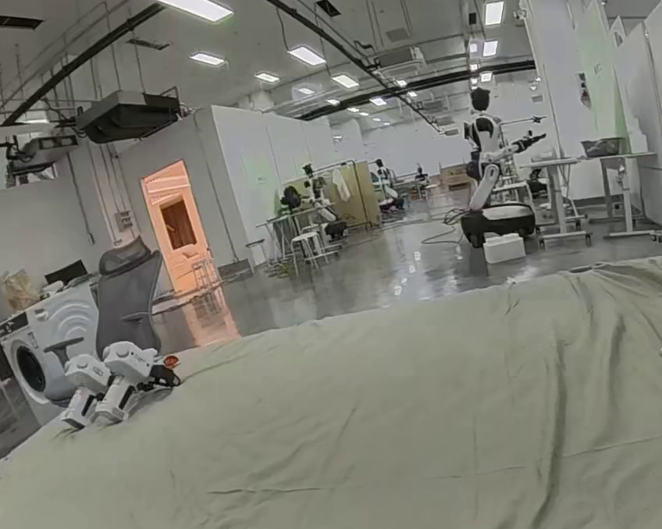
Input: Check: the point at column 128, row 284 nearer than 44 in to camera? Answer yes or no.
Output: no
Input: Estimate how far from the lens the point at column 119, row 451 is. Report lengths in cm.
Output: 82.0 cm
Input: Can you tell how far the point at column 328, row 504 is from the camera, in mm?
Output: 469 mm
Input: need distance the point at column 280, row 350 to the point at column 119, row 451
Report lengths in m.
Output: 0.478 m
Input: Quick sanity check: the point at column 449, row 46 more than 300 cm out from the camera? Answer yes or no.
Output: yes
